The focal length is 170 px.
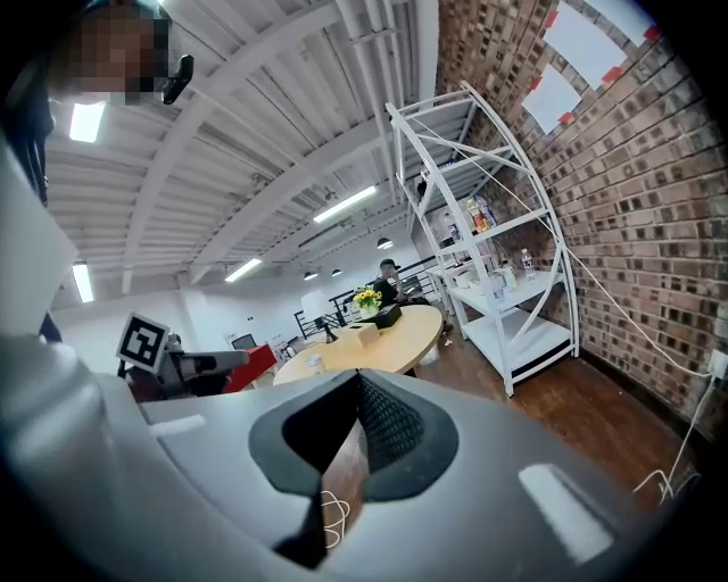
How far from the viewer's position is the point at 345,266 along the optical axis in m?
5.07

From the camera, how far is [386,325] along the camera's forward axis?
0.93 metres

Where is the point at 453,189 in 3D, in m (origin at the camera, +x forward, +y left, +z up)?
(1.143, -0.728, 0.777)

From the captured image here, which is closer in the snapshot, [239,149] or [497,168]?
[497,168]

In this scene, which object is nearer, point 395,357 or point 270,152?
point 395,357

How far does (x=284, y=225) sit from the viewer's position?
355.9cm

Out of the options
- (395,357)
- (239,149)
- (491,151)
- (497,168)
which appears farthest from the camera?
(239,149)

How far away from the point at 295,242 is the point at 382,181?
2602mm

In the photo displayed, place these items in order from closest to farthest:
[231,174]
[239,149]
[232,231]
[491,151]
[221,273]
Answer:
[491,151] < [239,149] < [231,174] < [232,231] < [221,273]

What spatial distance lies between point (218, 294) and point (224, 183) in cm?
353.6

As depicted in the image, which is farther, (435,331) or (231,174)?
(231,174)

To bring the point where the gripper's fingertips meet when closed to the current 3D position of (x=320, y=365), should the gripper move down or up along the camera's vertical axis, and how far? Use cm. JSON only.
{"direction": "down", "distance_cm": 23.5}

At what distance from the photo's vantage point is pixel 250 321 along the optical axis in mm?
4716

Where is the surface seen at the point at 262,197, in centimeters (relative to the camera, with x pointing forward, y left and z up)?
(214.5, 143.7, 133.4)

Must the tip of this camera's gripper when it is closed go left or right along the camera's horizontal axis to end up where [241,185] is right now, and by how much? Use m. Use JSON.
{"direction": "left", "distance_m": 1.621}

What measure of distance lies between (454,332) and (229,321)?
5188mm

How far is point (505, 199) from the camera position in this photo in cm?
99.4

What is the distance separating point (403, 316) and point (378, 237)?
13.727 ft

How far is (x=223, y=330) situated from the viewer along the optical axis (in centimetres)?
369.4

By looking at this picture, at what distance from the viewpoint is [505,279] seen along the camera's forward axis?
846mm

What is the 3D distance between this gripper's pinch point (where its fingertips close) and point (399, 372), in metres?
0.45

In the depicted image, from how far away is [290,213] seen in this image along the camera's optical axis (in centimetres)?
317.3

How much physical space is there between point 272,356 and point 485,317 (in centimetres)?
267.8

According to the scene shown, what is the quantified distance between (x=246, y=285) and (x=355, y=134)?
17.484 ft

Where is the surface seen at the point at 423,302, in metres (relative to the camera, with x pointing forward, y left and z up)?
(2.231, -0.853, -0.199)

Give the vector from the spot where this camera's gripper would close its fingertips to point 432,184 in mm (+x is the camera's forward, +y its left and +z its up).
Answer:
(746, -420, 645)

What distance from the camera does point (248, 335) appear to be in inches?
128.67
